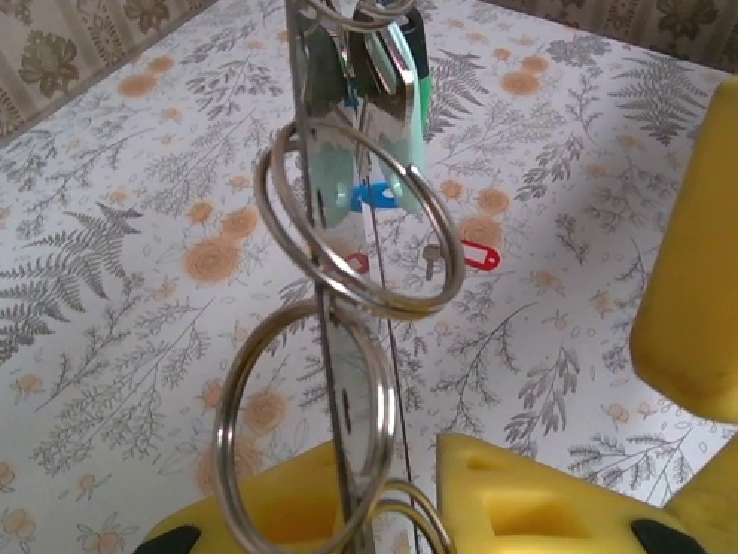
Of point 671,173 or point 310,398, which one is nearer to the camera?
point 310,398

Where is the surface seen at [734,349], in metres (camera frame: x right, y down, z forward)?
(0.032, 0.006, 0.049)

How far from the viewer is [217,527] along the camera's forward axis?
0.219 ft

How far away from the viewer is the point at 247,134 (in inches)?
22.45

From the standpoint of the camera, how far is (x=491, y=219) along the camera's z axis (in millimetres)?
492

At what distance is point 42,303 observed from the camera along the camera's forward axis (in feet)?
1.523

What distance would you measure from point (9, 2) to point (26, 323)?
1.077 feet

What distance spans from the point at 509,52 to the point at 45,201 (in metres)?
0.496

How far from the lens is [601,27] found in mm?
707

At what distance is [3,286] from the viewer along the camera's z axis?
47.5 cm

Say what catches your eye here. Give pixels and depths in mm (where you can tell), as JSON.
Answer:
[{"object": "rings", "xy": [222, 437]}, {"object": "red key", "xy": [476, 253], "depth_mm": 468}, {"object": "table", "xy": [101, 261], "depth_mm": 486}, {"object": "green tag", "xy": [399, 151]}]

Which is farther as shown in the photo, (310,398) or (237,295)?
(237,295)

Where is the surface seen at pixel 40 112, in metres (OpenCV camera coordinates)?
(-0.351, -0.176, 0.628)

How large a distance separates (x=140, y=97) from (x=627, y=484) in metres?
0.572

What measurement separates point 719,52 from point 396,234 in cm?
48.3

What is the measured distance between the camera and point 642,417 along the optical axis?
0.384 meters

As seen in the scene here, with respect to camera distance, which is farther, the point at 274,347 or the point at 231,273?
the point at 231,273

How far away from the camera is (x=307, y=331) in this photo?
0.438 m
